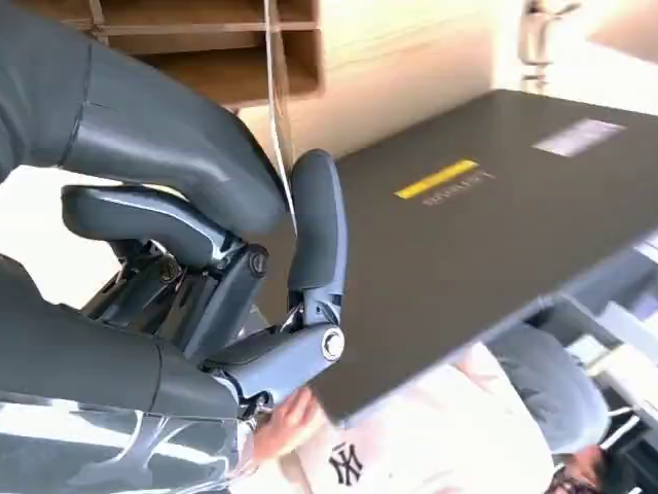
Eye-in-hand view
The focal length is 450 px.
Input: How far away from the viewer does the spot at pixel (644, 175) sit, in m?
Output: about 0.317 m
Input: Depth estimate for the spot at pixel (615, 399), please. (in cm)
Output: about 274.0 cm
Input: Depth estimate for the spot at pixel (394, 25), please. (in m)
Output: about 0.388 m
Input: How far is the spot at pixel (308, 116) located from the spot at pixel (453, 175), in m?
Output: about 0.136 m
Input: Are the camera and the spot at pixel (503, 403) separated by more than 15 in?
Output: yes
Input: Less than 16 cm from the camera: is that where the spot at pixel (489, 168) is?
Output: no
